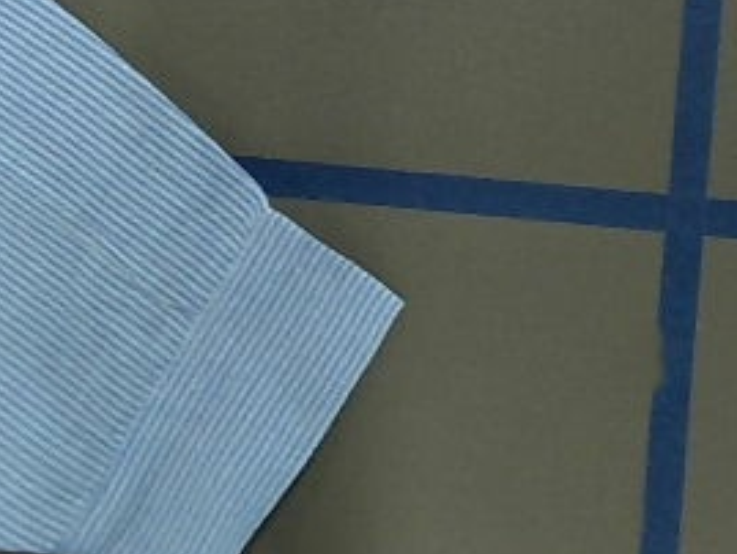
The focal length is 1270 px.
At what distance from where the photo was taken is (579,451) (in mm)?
339

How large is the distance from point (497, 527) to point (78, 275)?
13.0 cm

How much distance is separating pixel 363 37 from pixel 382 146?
3.0 cm

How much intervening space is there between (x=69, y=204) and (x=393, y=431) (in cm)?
10.6

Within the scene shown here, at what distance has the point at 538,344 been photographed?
0.34 meters

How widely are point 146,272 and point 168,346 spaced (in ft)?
0.07

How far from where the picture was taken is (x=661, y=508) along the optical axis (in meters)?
0.34

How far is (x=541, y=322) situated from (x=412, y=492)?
5.6 cm

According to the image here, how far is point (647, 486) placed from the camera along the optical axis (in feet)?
1.11

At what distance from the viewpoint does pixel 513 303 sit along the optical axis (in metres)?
0.34

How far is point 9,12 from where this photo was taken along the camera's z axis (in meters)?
0.34

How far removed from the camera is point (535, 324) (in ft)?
1.11

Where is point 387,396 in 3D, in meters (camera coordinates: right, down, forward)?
(0.005, 0.032, 0.341)

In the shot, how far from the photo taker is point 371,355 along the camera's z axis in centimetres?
33.8

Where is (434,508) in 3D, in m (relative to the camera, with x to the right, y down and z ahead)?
(0.017, 0.061, 0.341)

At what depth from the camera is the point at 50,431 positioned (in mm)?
338

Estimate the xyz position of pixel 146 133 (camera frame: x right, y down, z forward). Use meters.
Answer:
(-0.059, -0.038, 0.335)

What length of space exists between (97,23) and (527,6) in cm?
11.7
